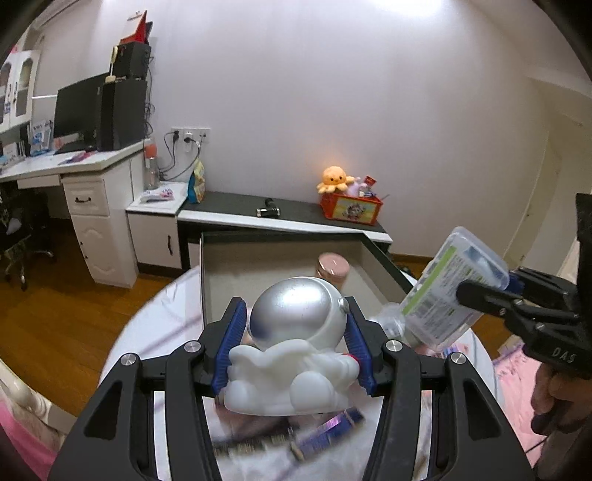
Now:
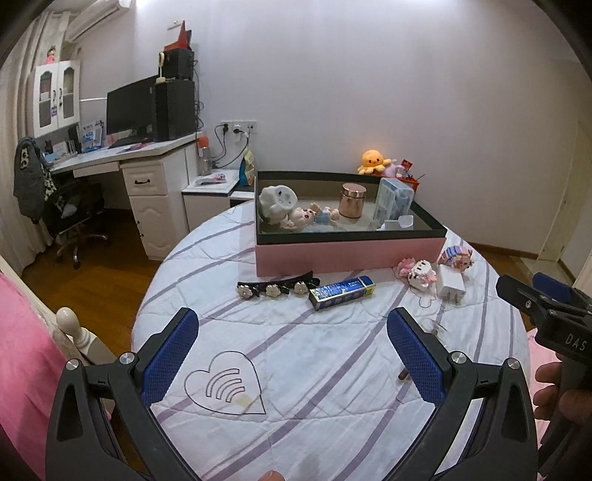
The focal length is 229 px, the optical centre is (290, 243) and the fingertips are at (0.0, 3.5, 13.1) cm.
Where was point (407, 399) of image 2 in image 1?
out of view
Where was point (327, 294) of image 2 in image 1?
[312, 447]
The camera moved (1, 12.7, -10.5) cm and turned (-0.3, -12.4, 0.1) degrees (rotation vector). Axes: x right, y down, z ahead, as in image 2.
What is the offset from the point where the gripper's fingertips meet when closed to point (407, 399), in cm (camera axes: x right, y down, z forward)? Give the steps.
Match in image 1: out of view, so can't triangulate
Estimated depth ≈ 14.5 cm
Right of the camera ≈ 10.1 cm
Down from the camera ≈ 13.6 cm
From the fingertips = (right, down, depth) - fingertips = (10.1, 13.6, 14.5) - (0.0, 3.5, 13.1) = (10.1, 10.1, 1.4) cm
Would closing now pinch that exact spot? no
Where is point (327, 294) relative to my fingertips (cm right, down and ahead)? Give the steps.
Match in image 1: (312, 447)
Lens distortion: too large to triangulate
Estimated depth ≈ 24.0 cm
Right of the camera ≈ 4.0 cm
Down from the camera ≈ 5.5 cm
From the fingertips = (right, down, depth) - fingertips = (4.0, 5.5, 24.0) - (0.0, 3.5, 13.1) = (4.0, 2.0, 10.9) cm
Would closing now pinch that exact spot? no
